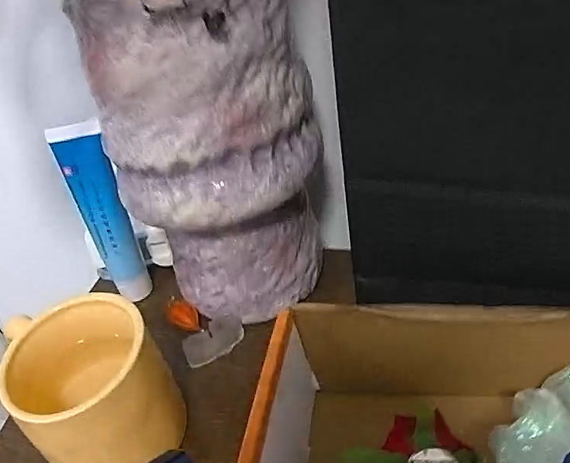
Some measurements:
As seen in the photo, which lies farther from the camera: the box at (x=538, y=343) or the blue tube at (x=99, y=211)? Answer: The blue tube, I'd say.
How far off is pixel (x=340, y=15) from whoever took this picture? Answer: The depth is 23.5 cm.
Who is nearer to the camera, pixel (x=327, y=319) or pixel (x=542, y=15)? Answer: The nearer one is pixel (x=542, y=15).
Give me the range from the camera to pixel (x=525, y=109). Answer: It's roughly 23.0 cm from the lens.
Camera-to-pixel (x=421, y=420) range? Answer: It's 25.2 cm away.
